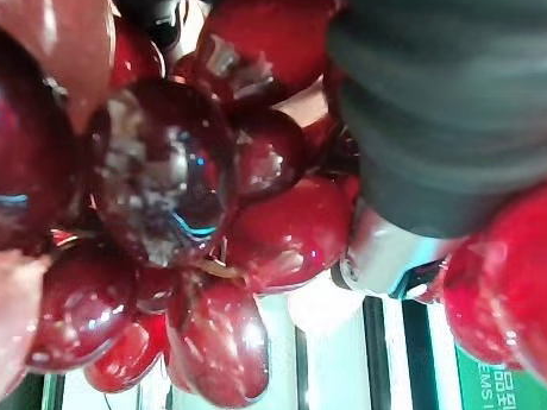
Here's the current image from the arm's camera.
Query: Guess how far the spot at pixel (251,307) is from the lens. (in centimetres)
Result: Roughly 7.7 cm
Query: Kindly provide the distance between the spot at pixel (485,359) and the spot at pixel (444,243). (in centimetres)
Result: Roughly 2.5 cm
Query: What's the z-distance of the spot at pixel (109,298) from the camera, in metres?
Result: Roughly 0.066 m
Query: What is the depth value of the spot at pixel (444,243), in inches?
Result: Roughly 2.6 in
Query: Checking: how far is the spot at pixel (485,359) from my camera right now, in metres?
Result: Roughly 0.070 m
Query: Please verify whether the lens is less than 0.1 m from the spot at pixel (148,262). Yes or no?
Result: Yes
